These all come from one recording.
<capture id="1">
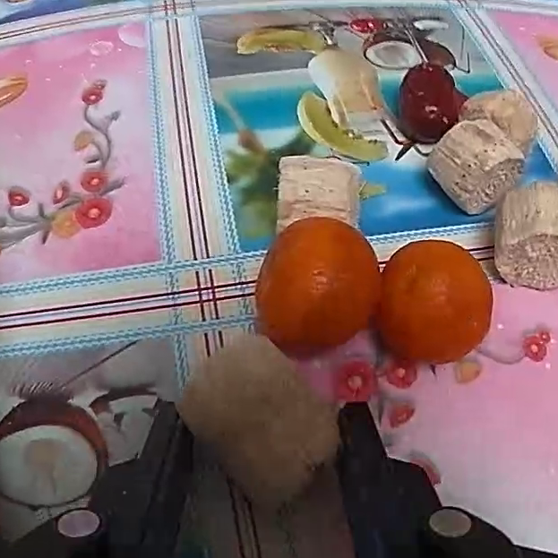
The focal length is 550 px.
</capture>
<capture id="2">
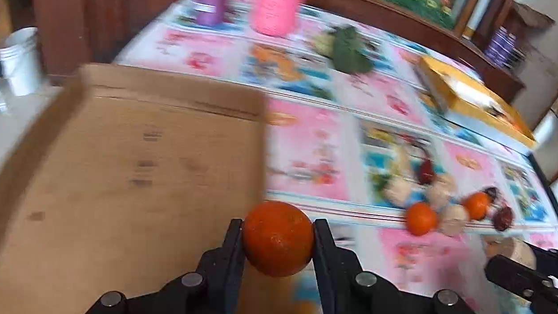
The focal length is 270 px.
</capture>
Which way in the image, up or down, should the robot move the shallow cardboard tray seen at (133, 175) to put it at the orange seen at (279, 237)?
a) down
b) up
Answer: a
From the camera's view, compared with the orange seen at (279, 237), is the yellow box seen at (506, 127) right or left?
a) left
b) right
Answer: b
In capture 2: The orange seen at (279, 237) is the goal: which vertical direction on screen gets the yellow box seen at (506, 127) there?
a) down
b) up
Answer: a
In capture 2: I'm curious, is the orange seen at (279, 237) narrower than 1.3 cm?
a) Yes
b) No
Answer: b
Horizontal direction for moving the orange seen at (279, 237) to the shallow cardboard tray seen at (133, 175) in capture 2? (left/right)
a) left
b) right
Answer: a
